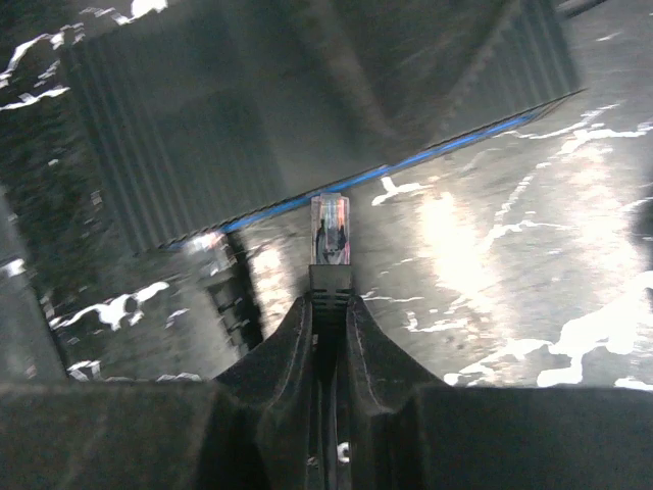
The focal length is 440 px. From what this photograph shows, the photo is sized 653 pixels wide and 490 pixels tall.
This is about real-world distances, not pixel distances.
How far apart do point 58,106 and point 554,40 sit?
0.537 feet

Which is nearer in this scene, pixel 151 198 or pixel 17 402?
pixel 17 402

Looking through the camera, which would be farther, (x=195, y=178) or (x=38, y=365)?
(x=38, y=365)

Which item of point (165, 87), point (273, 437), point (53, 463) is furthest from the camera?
point (165, 87)

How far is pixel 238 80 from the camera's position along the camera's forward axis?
12.7 centimetres

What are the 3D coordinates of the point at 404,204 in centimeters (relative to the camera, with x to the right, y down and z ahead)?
(2.7, -1.4, 15.1)

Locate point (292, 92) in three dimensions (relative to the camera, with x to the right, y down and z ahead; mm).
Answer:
(-10, -43, 126)

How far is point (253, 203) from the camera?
5.03 inches

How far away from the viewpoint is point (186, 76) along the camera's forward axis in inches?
5.04

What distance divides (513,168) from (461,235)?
2.8 centimetres

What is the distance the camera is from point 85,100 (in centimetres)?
13.4

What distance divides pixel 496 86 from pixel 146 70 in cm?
10.0

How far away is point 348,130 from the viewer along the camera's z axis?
0.415 ft

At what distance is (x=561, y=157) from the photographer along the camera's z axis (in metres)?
0.146

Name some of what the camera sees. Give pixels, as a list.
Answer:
- clear network plug (331, 227)

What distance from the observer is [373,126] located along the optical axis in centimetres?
12.6

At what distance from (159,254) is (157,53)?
0.066 metres

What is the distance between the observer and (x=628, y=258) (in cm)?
14.6
